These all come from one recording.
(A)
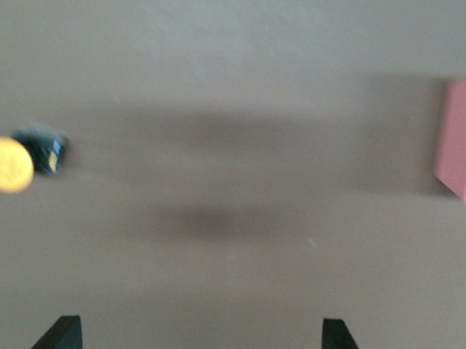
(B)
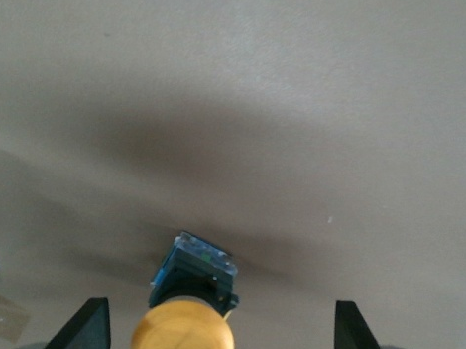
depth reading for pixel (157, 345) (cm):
14.2
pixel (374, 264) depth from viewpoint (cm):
22.3
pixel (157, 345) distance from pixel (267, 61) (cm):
14.2
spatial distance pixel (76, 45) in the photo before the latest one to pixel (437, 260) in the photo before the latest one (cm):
40.4
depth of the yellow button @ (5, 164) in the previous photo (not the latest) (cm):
30.1
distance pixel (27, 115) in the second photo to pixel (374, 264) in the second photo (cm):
20.8
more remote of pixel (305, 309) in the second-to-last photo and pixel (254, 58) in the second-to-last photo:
pixel (305, 309) in the second-to-last photo
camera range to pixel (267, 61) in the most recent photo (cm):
19.8
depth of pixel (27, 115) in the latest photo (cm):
20.1
